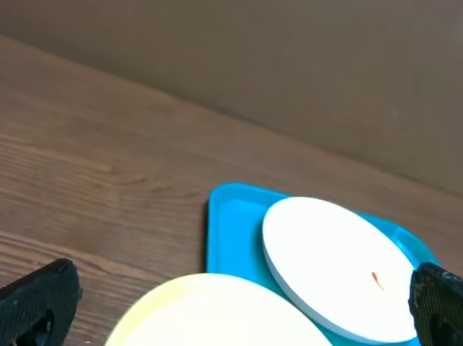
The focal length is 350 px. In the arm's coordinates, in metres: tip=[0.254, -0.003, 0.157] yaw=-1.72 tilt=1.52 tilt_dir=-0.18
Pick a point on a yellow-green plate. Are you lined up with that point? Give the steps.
Yellow-green plate: pixel (207, 314)
Where the gripper would land if lowered vertically: below the image
Gap right in the image ≈ 0.029 m
Gap up in the image ≈ 0.093 m
Image right, in the arm's axes = (cos(yaw), sin(yaw)) = (cos(-1.72), sin(-1.72)) = (-0.149, -0.989)
Image up, in the arm's axes = (-sin(yaw), cos(yaw)) = (0.989, -0.149)
Move = gap right × image right + gap up × image up = 0.029 × (-0.149, -0.989) + 0.093 × (0.989, -0.149) = (0.088, -0.043) m
New position = tip + move = (0.254, -0.003) + (0.088, -0.043) = (0.342, -0.046) m
Distance to move = √(0.088² + (-0.043)²) = 0.098 m
Lined up (within 0.02 m)? 0.098 ≥ 0.02, so no
